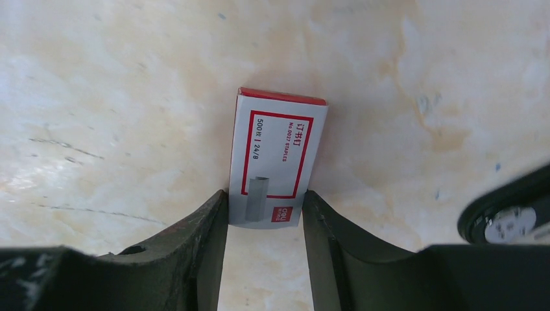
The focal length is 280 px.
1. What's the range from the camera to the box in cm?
about 11.9 centimeters
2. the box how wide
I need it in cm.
about 3.7 centimeters
